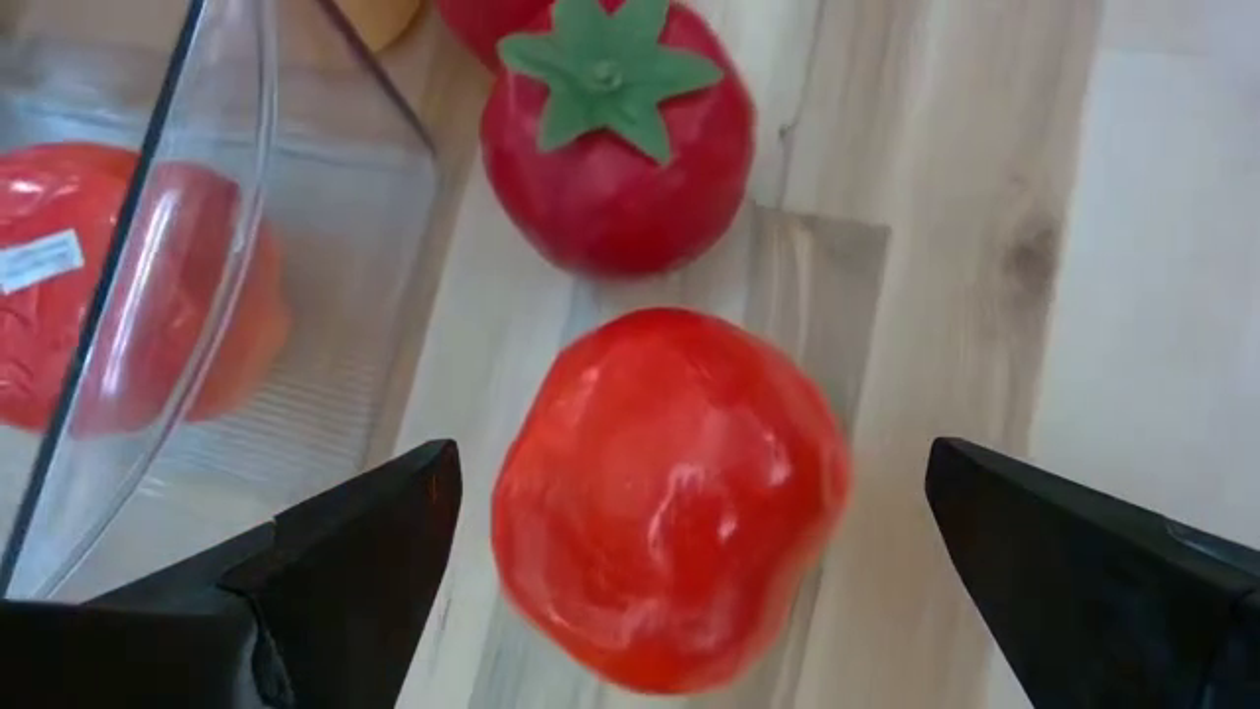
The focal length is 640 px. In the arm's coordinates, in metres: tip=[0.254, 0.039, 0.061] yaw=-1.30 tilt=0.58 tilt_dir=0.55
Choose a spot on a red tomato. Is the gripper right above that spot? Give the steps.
Red tomato: at (619, 215)
Going straight down, the gripper lands at: (718, 481)
Error right in the image ≈ -0.016 m
Error up in the image ≈ 0.054 m
Image right, in the arm's axes = (cos(yaw), sin(yaw)) = (cos(-1.30), sin(-1.30)) = (0.267, -0.964)
Image up, in the arm's axes = (-sin(yaw), cos(yaw)) = (0.964, 0.267)
Move = error right * image right + error up * image up = -0.016 * (0.267, -0.964) + 0.054 * (0.964, 0.267) = (0.048, 0.030) m
Goal = tip + move = (0.254, 0.039) + (0.048, 0.030) = (0.302, 0.069) m
Length of the move = sqrt(0.048^2 + 0.030^2) = 0.057 m
Lined up (within 0.02 m)? 0.057 >= 0.02, so no
